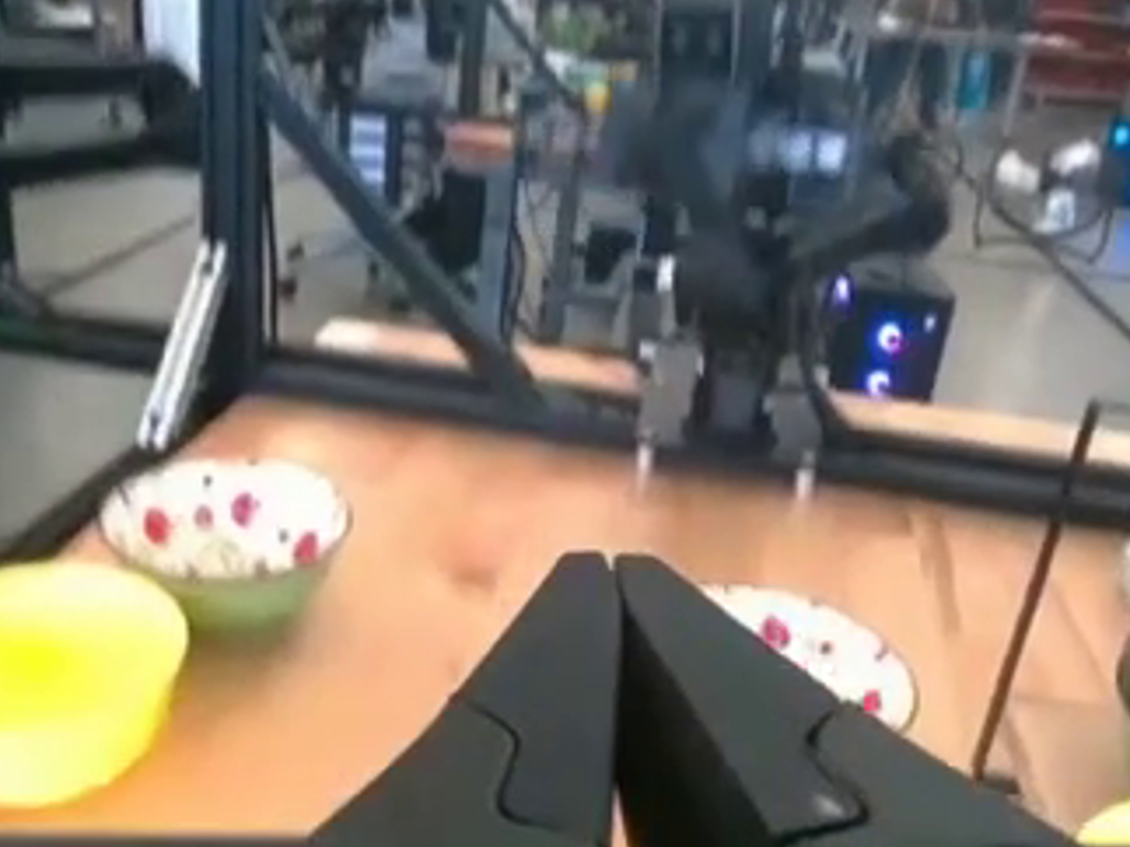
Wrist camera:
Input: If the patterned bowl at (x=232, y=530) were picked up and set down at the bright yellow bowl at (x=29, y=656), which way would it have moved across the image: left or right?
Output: left
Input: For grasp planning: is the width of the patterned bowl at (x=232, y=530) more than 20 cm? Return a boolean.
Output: False
